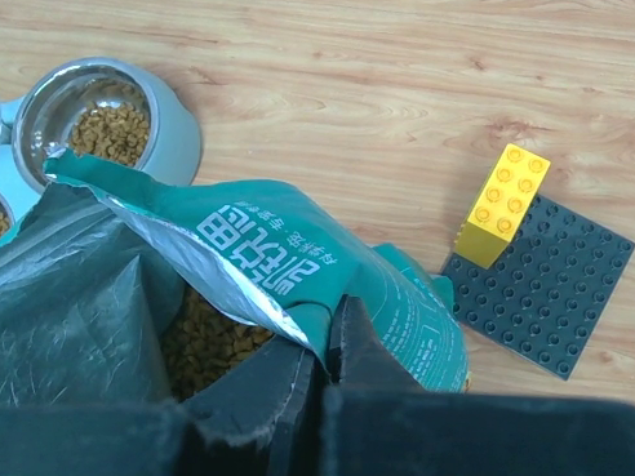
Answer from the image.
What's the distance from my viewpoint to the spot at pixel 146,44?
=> Maybe 0.562 m.
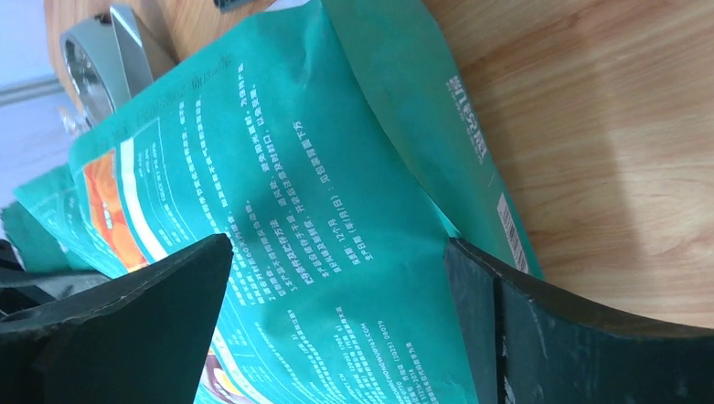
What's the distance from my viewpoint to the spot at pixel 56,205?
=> Maybe 0.222 m.
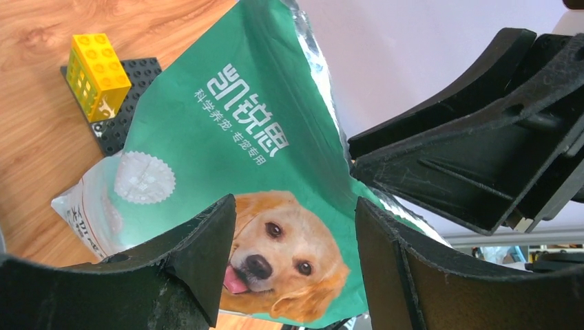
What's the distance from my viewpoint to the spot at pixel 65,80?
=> Maybe 0.385 m.
